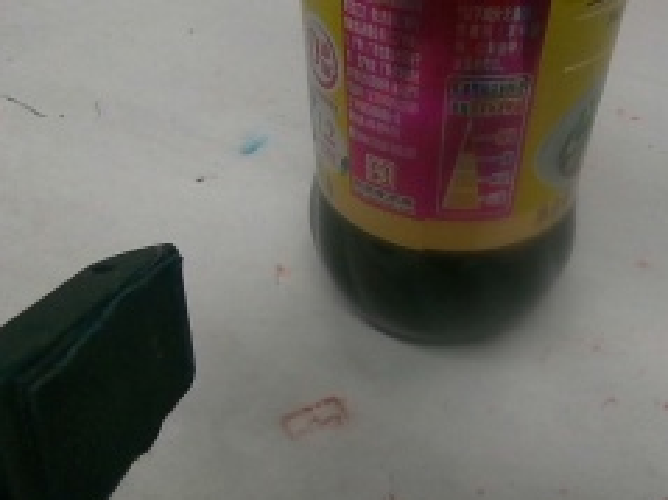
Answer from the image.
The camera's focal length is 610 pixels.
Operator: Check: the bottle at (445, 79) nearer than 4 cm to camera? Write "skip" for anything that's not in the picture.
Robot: nope
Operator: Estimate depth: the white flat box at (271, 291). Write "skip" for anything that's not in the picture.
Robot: skip
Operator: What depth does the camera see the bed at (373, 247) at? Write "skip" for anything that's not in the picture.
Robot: skip
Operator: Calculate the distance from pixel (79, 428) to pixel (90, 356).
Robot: 0.7 cm
